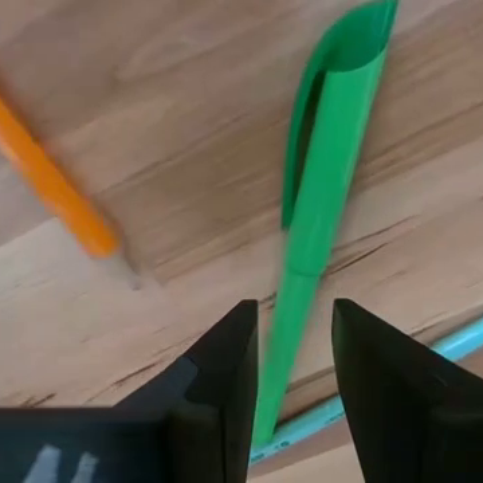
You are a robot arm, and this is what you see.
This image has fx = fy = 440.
### Next target the green pen located at (321, 160): what gripper-frame move gets the fingertips there?
[1] right 0.4 centimetres, then up 3.8 centimetres, then forward 0.6 centimetres
[2] right 0.4 centimetres, then down 3.8 centimetres, then forward 0.6 centimetres
[1] right 0.4 centimetres, then up 3.8 centimetres, then forward 0.6 centimetres

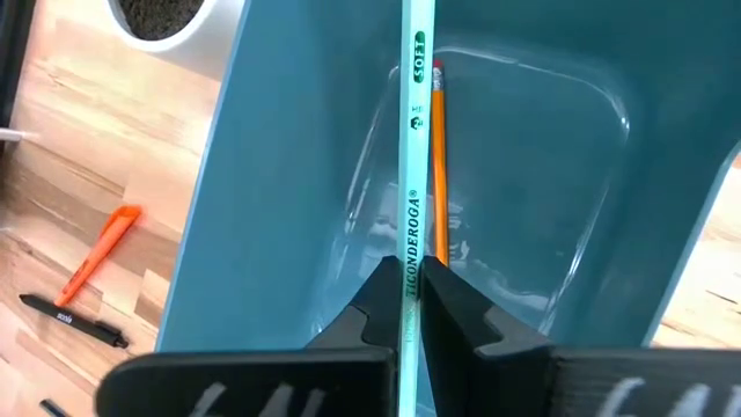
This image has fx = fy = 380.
### Next target the pale green pencil located at (412, 174): what gripper-frame move gets the fingertips there?
[1] left 0.2 centimetres, then down 3.0 centimetres, then back 0.2 centimetres
[2] left 0.2 centimetres, then up 3.0 centimetres, then back 0.2 centimetres
[2] left 0.2 centimetres, then up 3.0 centimetres, then back 0.2 centimetres

